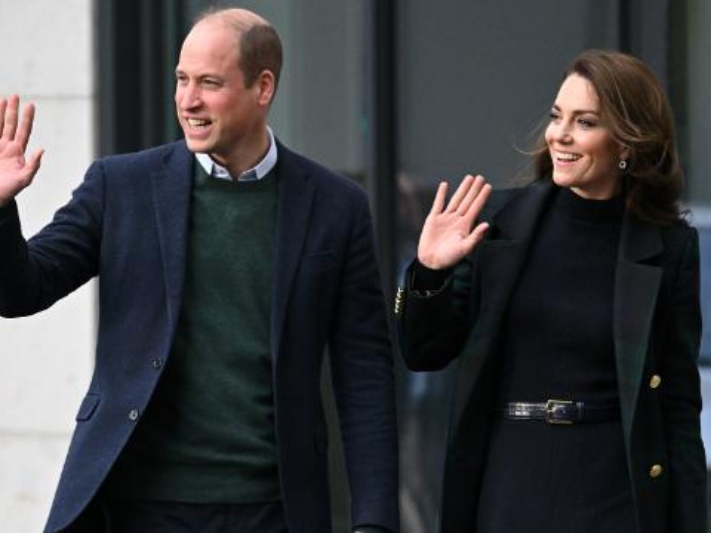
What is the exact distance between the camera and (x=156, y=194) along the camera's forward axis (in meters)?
9.19

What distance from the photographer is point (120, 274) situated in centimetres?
911

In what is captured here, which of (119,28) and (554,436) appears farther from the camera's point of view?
(119,28)

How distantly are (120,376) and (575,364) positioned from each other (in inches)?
48.1

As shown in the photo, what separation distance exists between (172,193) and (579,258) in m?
1.19

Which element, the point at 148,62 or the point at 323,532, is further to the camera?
the point at 148,62

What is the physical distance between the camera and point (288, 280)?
9.10 meters

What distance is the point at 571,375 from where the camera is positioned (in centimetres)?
956

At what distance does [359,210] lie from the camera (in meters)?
9.50

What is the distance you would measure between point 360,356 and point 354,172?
5904 millimetres

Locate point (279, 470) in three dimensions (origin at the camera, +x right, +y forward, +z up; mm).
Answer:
(-176, 9024, -470)

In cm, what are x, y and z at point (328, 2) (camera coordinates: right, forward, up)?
(-11, 1527, 103)

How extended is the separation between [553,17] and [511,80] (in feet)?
0.96

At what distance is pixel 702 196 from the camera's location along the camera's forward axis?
14237mm

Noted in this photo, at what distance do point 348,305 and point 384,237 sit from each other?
5.78 m

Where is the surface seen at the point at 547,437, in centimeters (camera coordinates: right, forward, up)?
(47, 953, -42)

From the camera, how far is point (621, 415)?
959cm

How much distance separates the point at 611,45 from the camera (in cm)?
1450

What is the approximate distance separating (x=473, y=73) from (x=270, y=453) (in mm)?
5953

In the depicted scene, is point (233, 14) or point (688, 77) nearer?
point (233, 14)

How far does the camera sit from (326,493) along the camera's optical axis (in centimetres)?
941
